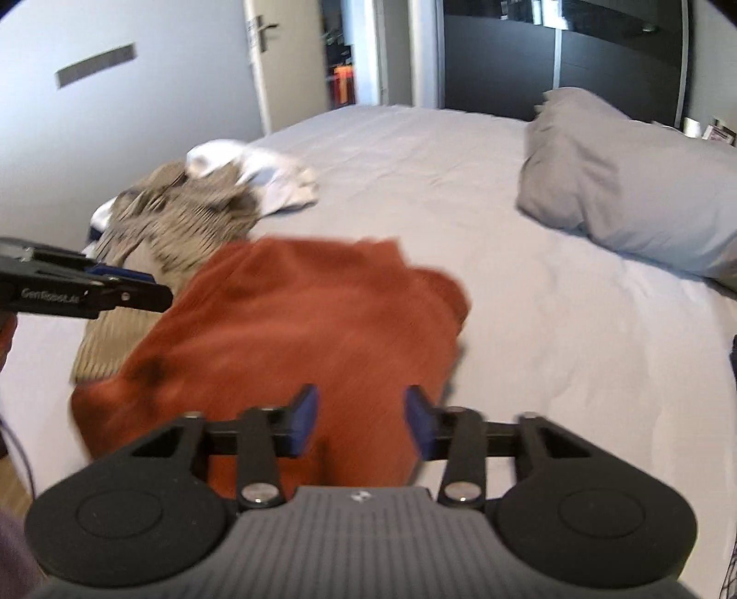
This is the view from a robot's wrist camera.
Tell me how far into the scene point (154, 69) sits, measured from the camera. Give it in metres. Point (154, 69) is at a depth of 1.08 meters.
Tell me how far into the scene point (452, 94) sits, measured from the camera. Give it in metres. Point (452, 94) is at a depth of 1.90 meters.
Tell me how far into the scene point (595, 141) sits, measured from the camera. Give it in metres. Point (595, 141) is at a depth of 0.54 meters.
